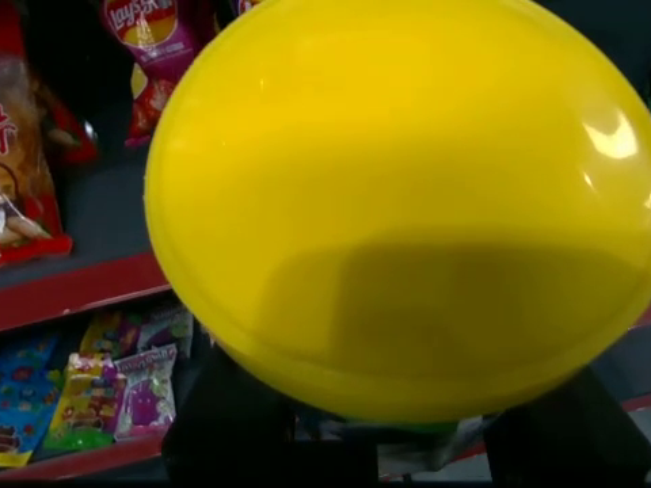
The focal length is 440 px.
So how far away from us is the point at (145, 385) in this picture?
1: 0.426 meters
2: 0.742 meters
2
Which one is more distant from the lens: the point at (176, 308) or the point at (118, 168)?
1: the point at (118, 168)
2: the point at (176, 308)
2
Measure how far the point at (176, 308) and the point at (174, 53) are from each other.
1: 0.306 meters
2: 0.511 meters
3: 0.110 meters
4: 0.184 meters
2
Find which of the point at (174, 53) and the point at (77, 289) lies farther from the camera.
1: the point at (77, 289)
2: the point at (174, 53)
2
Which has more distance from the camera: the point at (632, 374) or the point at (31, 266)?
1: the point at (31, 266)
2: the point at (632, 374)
2
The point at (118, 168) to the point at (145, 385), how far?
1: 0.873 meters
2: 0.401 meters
2
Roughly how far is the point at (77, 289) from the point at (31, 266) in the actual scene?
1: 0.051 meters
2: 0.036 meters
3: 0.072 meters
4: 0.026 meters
1
